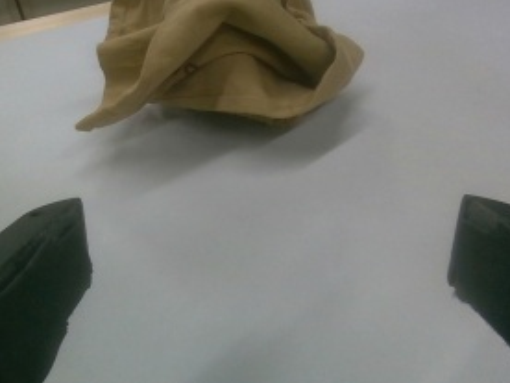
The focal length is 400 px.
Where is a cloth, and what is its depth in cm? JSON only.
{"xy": [226, 45], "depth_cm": 20.7}
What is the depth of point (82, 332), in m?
0.152
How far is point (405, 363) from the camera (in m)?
0.143
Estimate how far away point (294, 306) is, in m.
0.160
